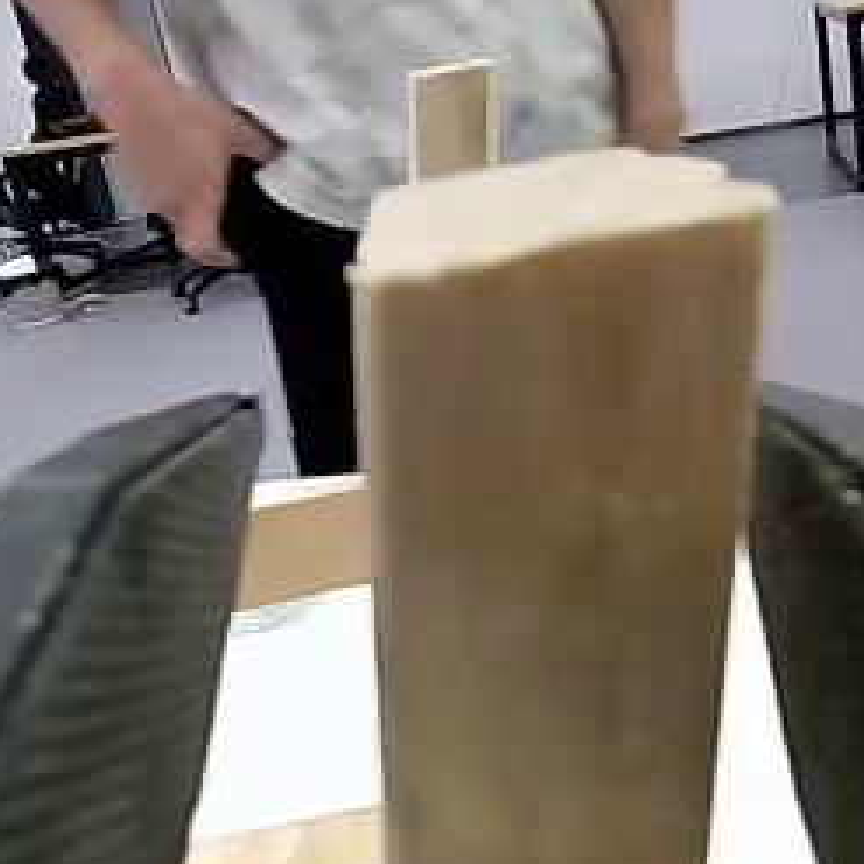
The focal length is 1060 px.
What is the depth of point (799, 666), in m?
0.088
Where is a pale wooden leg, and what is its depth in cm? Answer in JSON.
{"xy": [557, 309], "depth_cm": 7.7}
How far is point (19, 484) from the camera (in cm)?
7.8
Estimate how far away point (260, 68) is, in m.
0.800
